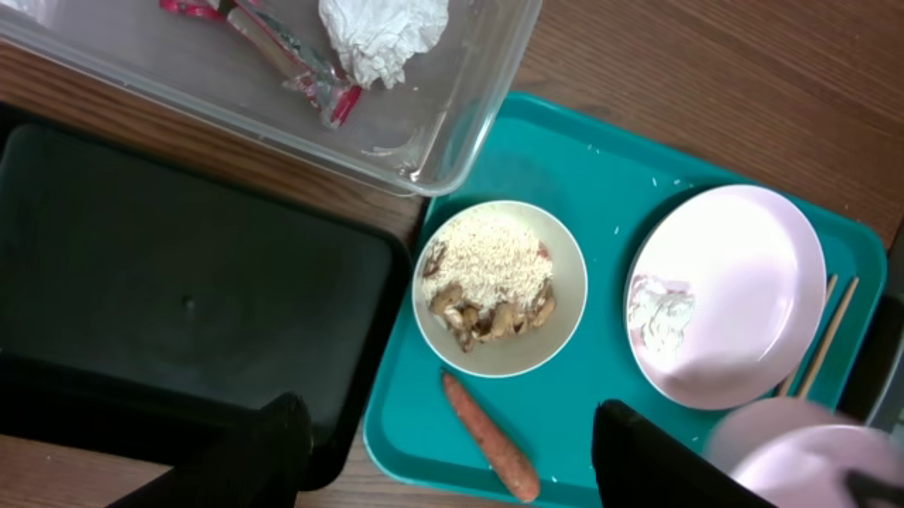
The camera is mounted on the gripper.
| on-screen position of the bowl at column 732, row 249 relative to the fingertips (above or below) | above |
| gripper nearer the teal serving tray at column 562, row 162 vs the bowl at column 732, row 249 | teal serving tray |
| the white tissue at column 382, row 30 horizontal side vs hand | left |
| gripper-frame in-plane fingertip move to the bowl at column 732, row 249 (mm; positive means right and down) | 232, 91 |
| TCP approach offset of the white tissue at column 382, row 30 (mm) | 239 |
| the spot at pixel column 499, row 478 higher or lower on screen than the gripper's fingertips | lower |
